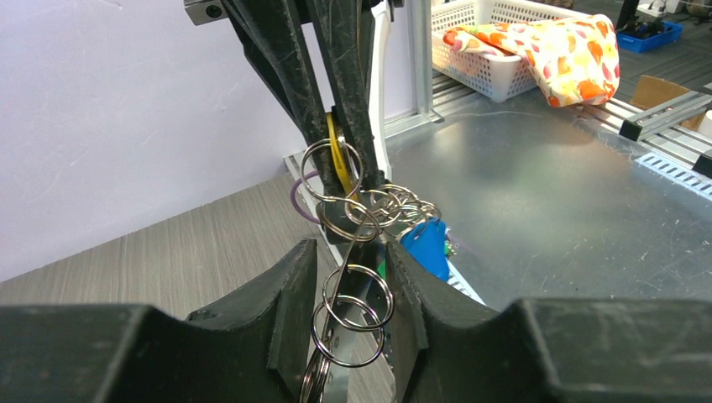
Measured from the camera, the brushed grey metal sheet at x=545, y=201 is 51 cm away.
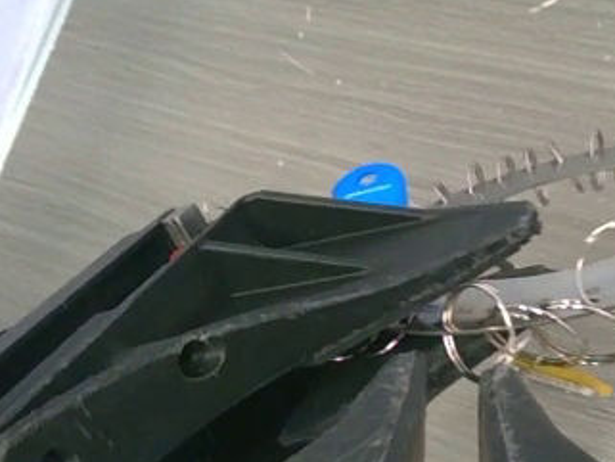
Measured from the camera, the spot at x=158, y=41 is 72 cm away.
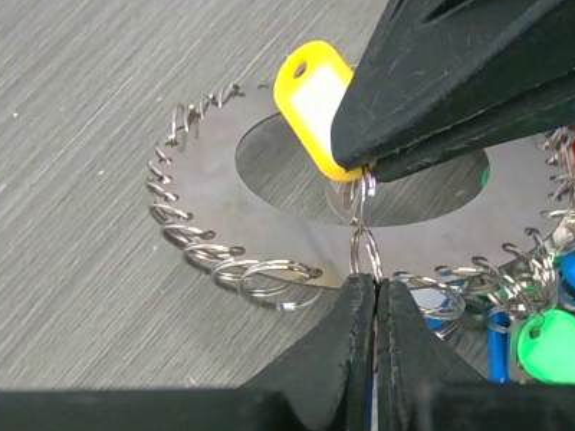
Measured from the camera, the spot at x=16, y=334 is 29 cm away.
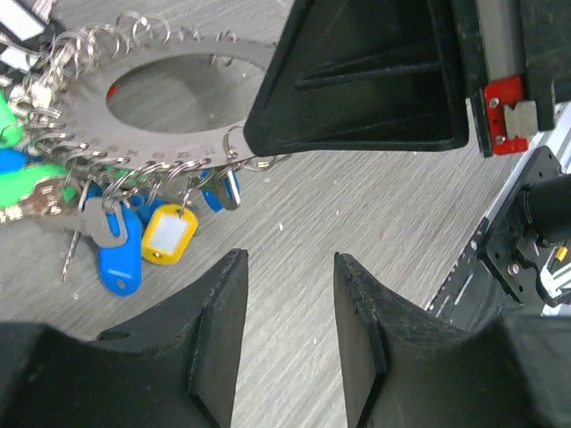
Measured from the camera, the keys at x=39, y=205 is 19 cm away.
